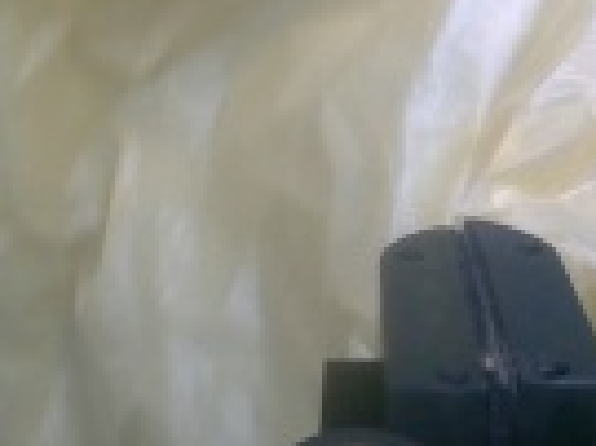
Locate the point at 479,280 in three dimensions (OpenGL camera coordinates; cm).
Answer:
(1.9, -0.6, -9.7)

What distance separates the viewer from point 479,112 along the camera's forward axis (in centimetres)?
14.3

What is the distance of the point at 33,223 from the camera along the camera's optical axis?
0.181m

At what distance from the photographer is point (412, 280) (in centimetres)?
9.8

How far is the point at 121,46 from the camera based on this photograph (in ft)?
0.590

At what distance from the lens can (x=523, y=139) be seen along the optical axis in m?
0.140

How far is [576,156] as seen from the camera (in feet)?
0.455

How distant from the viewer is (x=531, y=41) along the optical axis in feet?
0.485

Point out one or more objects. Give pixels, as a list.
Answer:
- bag film (103, 103)

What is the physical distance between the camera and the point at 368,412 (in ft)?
0.274
